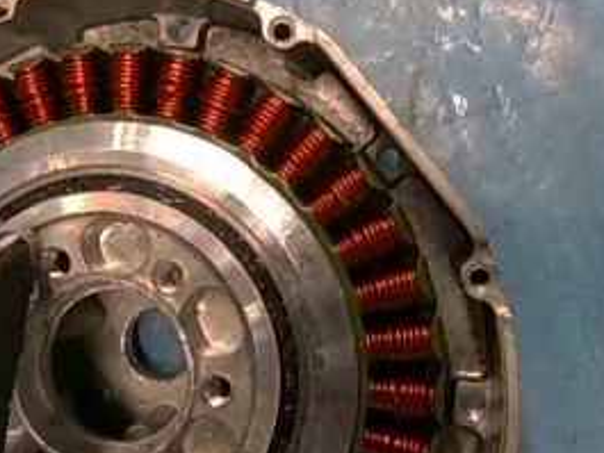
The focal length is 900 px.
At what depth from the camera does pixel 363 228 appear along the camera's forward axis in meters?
0.11

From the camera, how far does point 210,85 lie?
0.11 metres

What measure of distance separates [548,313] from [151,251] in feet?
0.17

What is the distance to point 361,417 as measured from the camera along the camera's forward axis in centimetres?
10.4

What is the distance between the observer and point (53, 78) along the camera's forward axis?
0.11m

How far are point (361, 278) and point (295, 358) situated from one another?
12 mm

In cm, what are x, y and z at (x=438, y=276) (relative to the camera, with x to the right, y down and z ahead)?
(1.6, 0.6, 11.0)

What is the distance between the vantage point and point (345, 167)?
0.352ft

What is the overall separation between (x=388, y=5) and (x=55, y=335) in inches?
2.47

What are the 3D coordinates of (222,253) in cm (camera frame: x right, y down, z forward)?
(-0.9, 0.3, 10.3)

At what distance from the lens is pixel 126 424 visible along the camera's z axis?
0.12m

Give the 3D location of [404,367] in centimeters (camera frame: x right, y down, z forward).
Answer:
(1.2, 1.6, 10.7)

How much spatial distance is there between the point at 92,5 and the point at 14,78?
1.3cm

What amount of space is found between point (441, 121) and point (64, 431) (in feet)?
0.21

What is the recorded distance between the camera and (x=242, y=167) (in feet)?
0.34

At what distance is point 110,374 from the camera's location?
118 millimetres

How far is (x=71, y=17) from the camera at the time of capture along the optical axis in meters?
0.11
